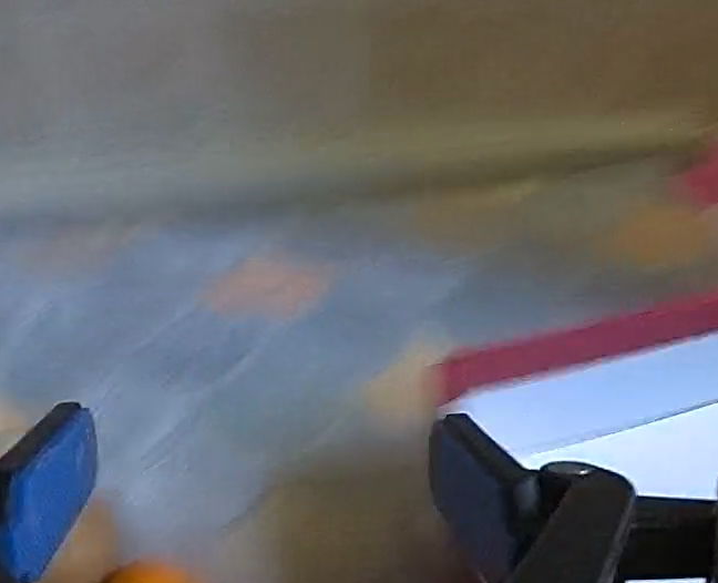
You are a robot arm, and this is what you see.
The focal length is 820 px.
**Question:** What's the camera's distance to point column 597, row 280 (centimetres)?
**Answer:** The camera sees point column 597, row 280 at a depth of 37.7 cm.

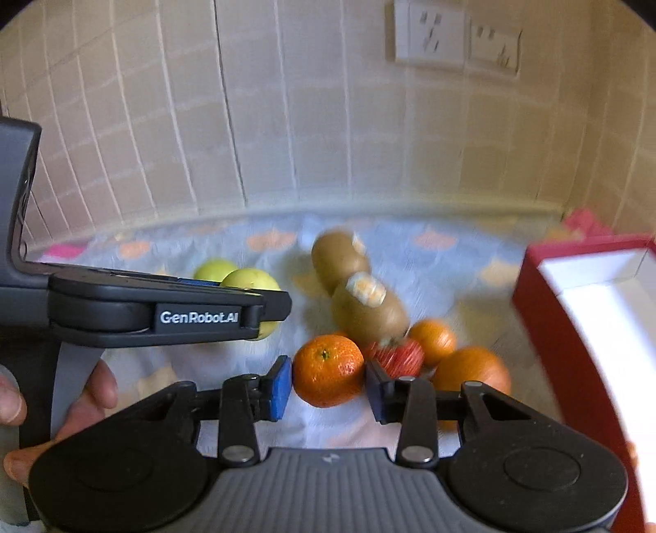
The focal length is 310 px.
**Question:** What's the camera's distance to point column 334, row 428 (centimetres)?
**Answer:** The camera sees point column 334, row 428 at a depth of 20.0 cm.

